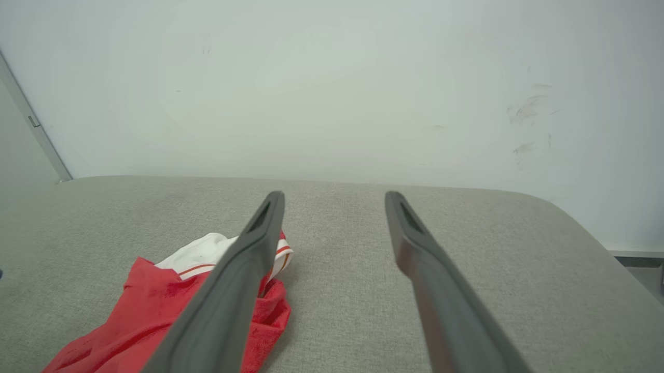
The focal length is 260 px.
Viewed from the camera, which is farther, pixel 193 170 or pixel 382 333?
pixel 193 170

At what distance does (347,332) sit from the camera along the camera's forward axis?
238 mm

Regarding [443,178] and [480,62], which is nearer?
[480,62]

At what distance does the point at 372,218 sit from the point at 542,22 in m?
0.52

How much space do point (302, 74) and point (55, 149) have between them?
2.930 ft

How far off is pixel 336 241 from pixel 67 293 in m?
0.33

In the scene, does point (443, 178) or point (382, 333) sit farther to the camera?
point (443, 178)

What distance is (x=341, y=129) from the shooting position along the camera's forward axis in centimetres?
63.1

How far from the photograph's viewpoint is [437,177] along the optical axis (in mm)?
658

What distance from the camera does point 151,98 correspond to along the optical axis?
66.3 centimetres

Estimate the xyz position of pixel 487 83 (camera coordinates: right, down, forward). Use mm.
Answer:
(341, -217, 540)

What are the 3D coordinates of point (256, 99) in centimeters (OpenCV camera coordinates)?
(-18.4, -20.9, 62.5)

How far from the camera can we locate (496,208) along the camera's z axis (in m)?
0.42

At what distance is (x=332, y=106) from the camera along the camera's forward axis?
608 mm

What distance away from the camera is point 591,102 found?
52.6 cm

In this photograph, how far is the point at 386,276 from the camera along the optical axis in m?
0.29

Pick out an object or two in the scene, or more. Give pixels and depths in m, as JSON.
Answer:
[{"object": "garment", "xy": [156, 305], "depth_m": 0.222}]

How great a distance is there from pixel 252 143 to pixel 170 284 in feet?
1.65
